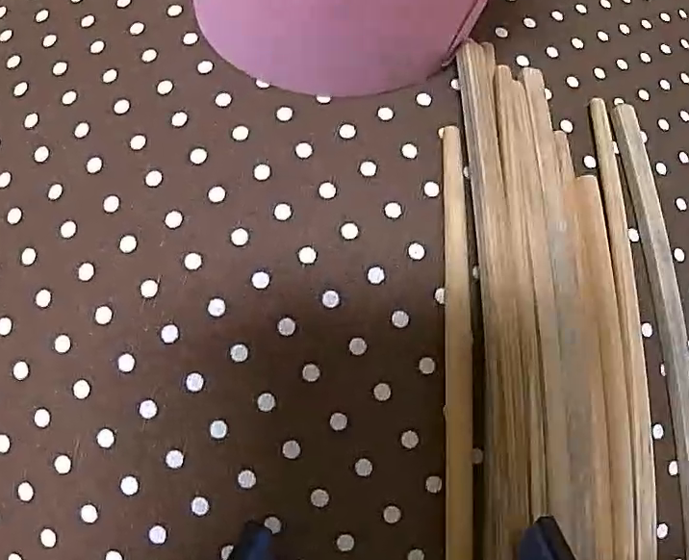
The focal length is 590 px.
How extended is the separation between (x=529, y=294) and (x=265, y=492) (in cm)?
6.9

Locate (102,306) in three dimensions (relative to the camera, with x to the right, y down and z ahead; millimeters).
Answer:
(-51, 4, 117)

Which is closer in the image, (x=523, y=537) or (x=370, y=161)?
(x=523, y=537)

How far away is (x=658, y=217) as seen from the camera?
138 millimetres

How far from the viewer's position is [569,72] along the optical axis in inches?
5.89

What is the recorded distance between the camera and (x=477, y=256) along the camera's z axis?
0.419 ft

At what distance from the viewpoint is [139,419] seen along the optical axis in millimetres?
112

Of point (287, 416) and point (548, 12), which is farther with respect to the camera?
point (548, 12)

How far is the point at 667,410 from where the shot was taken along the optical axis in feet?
0.417

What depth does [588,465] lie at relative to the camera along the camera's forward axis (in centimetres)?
11.6

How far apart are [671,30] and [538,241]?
4.14 inches

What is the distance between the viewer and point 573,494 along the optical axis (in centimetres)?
11.3

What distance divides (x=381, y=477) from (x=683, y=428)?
7.6 cm

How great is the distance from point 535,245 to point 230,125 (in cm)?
7.3

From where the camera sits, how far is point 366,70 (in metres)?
0.129

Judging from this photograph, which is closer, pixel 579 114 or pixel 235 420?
pixel 235 420

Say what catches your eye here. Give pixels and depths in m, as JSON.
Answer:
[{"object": "tablecloth", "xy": [12, 368], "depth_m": 0.111}]

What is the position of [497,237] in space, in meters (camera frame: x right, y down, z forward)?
(0.033, -0.010, 0.127)
